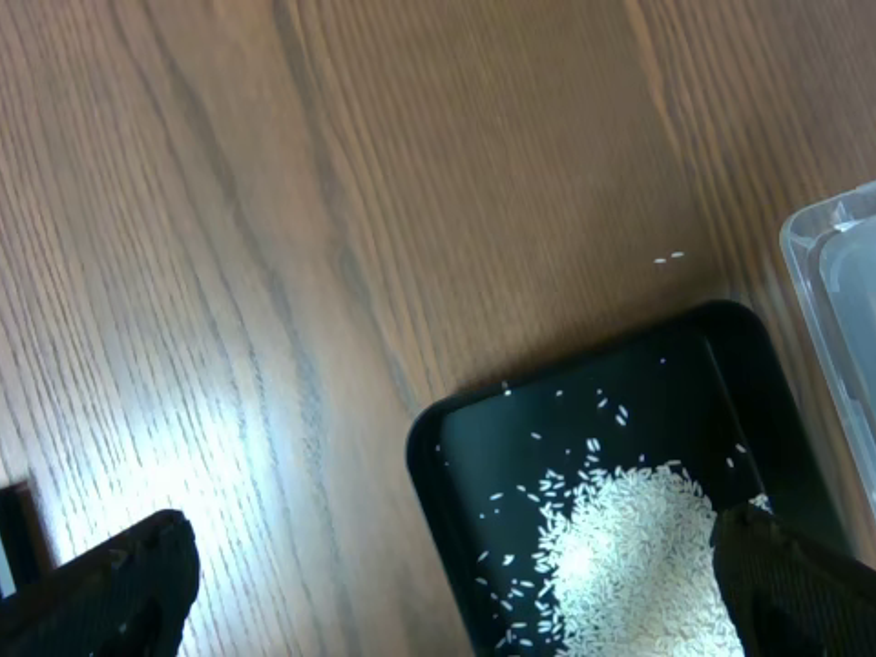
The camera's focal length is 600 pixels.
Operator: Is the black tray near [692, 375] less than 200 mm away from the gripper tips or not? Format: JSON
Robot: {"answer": false}
